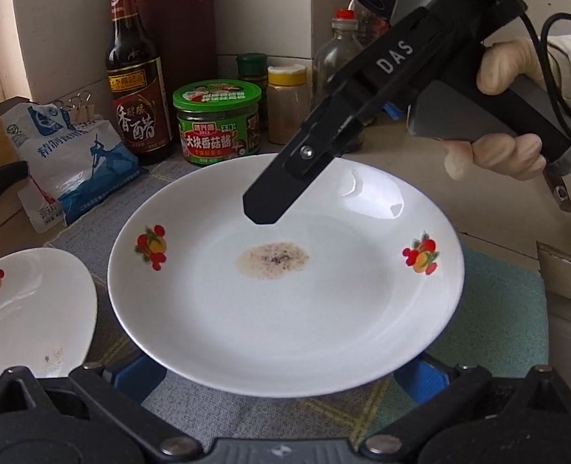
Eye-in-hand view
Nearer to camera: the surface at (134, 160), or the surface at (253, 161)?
the surface at (253, 161)
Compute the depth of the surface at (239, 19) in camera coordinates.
42.3 centimeters
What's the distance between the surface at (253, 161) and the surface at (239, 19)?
32.1 centimeters
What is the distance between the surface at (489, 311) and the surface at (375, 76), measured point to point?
19.7 centimeters
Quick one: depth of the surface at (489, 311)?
22.0 centimeters
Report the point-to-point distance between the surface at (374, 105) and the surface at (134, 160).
32.7 centimeters
